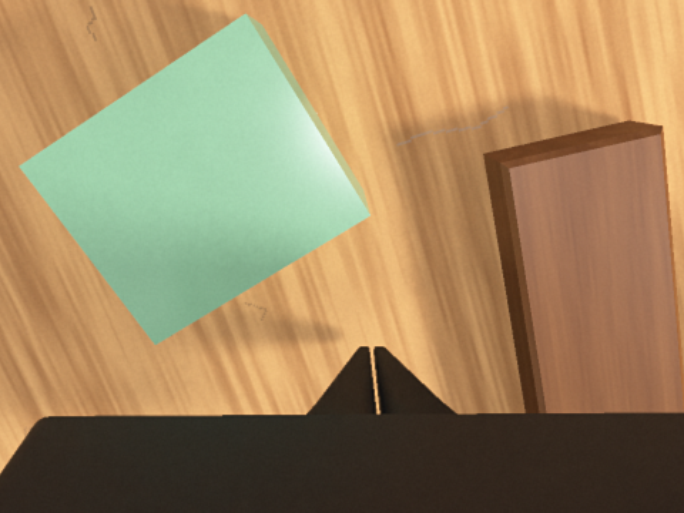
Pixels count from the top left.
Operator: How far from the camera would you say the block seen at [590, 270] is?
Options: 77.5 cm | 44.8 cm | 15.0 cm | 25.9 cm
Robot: 15.0 cm
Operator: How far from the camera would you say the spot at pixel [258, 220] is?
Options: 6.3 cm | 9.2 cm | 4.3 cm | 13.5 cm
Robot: 13.5 cm
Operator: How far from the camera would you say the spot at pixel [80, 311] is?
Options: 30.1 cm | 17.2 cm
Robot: 17.2 cm
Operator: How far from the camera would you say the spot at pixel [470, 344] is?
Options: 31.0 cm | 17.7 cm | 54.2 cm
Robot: 17.7 cm
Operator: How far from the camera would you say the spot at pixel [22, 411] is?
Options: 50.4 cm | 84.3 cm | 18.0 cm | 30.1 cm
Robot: 18.0 cm
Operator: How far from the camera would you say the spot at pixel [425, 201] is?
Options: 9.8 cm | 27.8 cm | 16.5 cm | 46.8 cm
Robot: 16.5 cm
